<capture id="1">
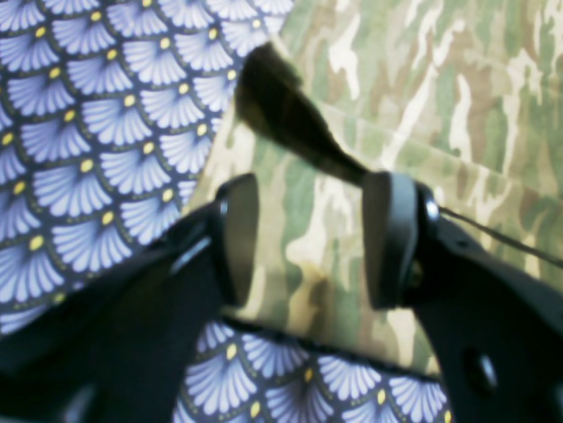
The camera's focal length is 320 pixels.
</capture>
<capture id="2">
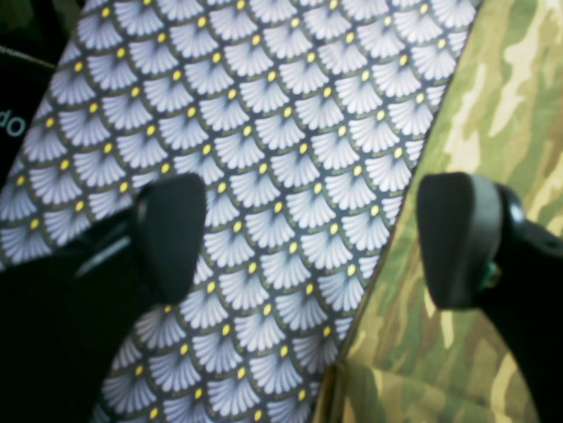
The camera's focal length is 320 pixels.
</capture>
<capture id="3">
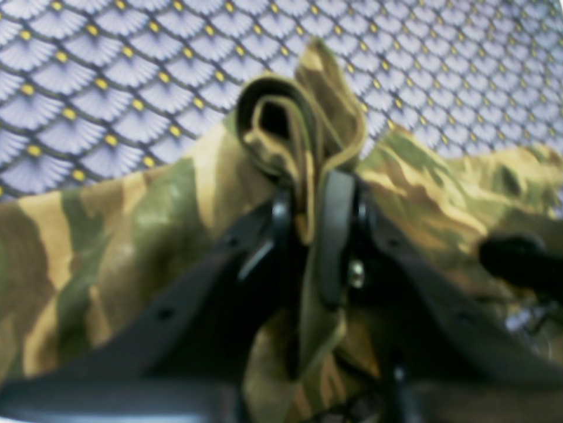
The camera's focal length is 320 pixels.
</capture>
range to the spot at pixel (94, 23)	22.3 cm
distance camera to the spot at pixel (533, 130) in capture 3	30.6 cm
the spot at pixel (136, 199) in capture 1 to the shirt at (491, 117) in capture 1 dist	21.8 cm
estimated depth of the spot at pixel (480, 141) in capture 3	28.5 cm
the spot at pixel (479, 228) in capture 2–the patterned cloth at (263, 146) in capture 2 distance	15.9 cm
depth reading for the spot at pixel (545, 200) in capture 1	18.4 cm
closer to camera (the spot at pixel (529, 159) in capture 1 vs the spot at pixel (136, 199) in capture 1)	the spot at pixel (136, 199) in capture 1
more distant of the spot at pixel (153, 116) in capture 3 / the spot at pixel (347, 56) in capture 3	the spot at pixel (347, 56) in capture 3
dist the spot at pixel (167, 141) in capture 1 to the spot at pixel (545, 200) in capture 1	22.6 cm
